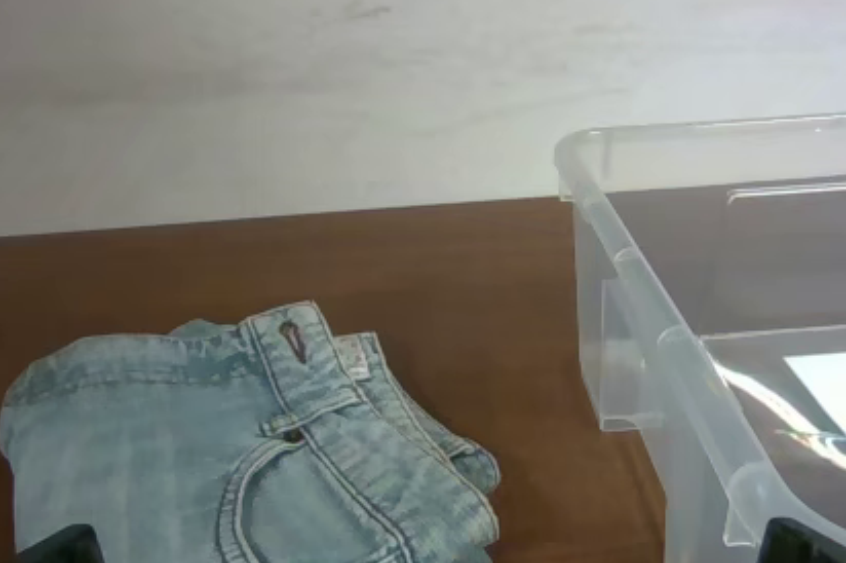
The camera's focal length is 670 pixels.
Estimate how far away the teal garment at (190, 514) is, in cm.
27.8
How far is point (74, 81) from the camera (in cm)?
55.4
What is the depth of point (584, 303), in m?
0.356
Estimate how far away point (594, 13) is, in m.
0.540
